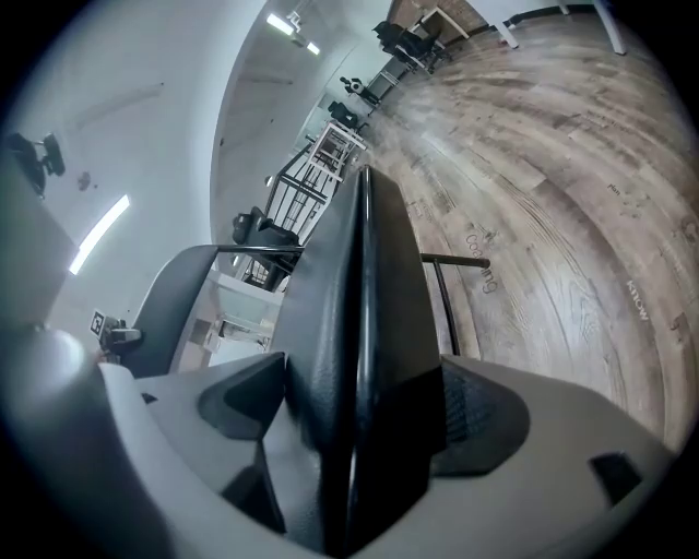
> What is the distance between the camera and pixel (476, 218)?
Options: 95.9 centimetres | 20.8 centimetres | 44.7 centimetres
44.7 centimetres
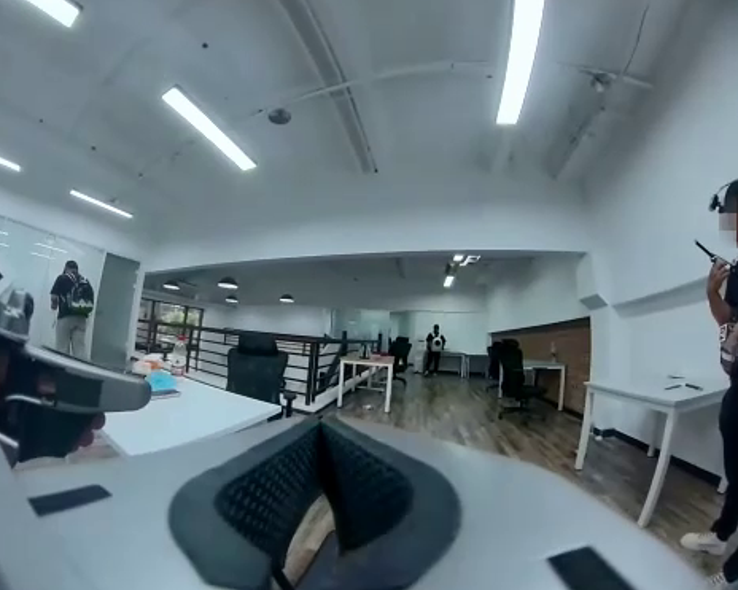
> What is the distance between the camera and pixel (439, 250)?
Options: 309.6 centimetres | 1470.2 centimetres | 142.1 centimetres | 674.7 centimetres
309.6 centimetres
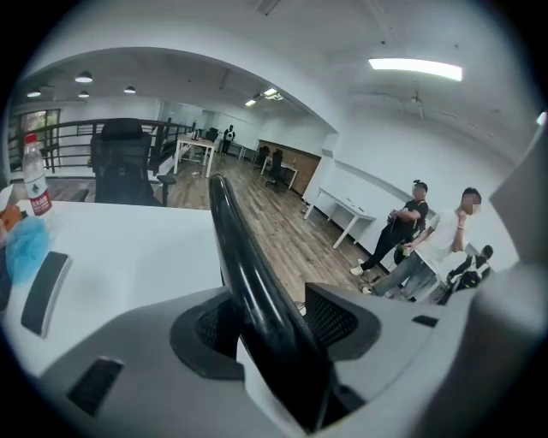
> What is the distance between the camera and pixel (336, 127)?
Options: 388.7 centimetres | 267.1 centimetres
267.1 centimetres
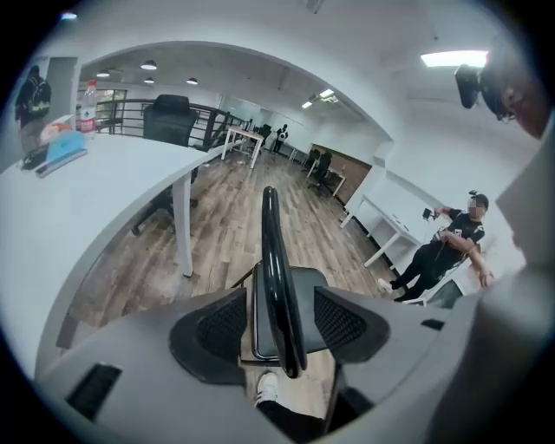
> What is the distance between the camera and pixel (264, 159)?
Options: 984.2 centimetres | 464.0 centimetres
464.0 centimetres
